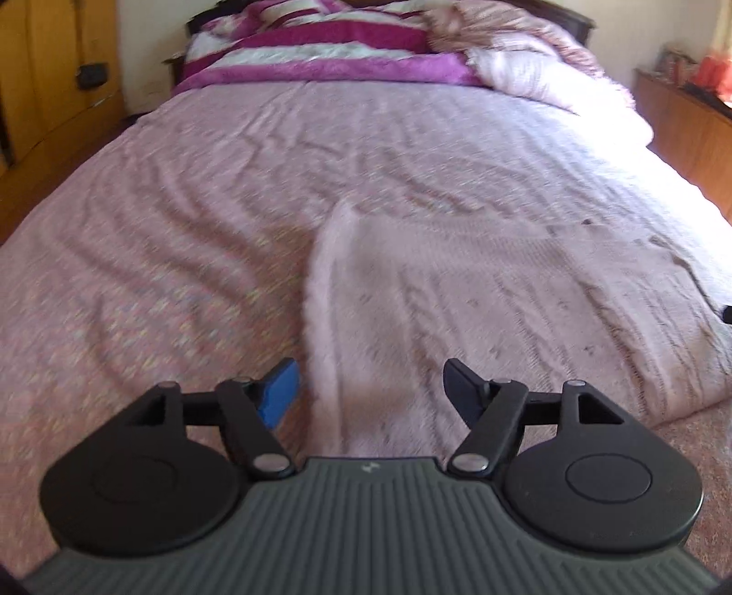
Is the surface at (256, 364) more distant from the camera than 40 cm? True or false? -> False.
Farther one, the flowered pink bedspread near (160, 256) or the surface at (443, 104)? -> The surface at (443, 104).
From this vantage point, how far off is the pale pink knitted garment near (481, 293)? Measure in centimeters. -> 25.4 cm.
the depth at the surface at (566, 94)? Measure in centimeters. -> 95.4 cm.
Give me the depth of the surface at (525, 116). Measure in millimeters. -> 786 mm.
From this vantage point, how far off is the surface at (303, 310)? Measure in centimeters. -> 23.2 cm.
